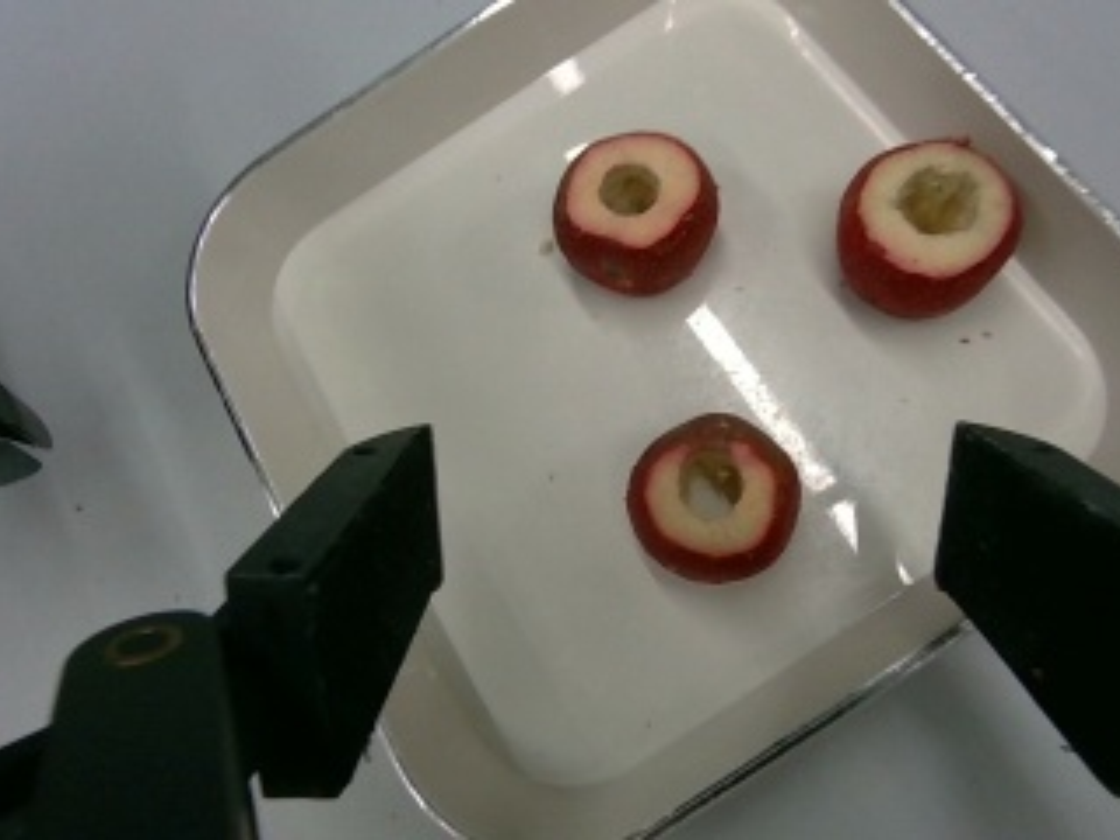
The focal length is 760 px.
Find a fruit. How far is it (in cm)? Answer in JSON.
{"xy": [635, 211], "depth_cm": 14.4}
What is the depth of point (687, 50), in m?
0.168
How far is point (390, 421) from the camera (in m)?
0.158
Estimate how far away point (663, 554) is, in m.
0.126
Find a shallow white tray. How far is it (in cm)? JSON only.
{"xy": [610, 684], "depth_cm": 13.8}
